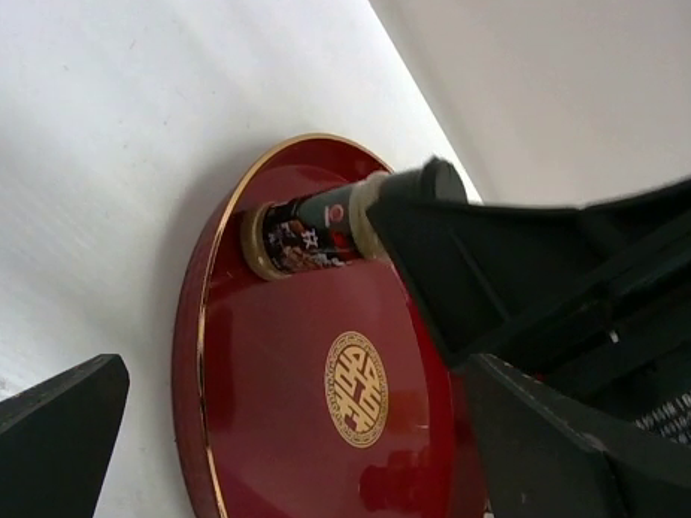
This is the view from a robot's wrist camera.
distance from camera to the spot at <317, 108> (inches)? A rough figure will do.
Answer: Depth: 16 inches.
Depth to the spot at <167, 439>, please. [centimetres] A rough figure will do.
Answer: Maybe 23 centimetres.
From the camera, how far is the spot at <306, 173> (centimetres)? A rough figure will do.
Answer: 36 centimetres from the camera.
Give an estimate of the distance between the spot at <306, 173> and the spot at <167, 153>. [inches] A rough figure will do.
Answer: ~4 inches
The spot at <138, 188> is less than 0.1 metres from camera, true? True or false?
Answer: False.
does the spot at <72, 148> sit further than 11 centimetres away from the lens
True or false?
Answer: True.
